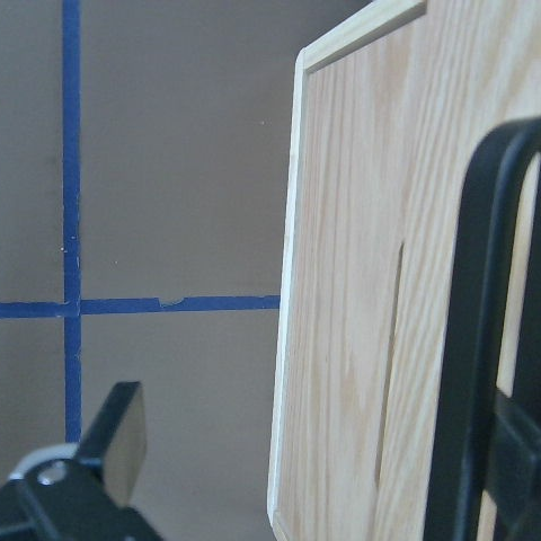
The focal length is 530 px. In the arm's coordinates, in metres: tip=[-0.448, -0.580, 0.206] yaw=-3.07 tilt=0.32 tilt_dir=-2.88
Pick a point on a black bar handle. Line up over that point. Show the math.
Black bar handle: at (503, 157)
Spot straight below the gripper: (192, 287)
Offset right in the picture ≈ 0.032 m
Offset up in the picture ≈ 0.068 m
Picture right, in the arm's axes = (cos(yaw), sin(yaw)) = (cos(-3.07), sin(-3.07)) = (-0.997, -0.072)
Picture up, in the arm's axes = (-sin(yaw), cos(yaw)) = (0.072, -0.997)
Move = offset right × picture right + offset up × picture up = 0.032 × (-0.997, -0.072) + 0.068 × (0.072, -0.997) = (-0.027, -0.070) m
New position = tip + move = (-0.448, -0.580) + (-0.027, -0.070) = (-0.475, -0.650) m
Distance to move = √((-0.027)² + (-0.070)²) = 0.075 m
Already lined up (within 0.02 m)? 0.075 ≥ 0.02, so no
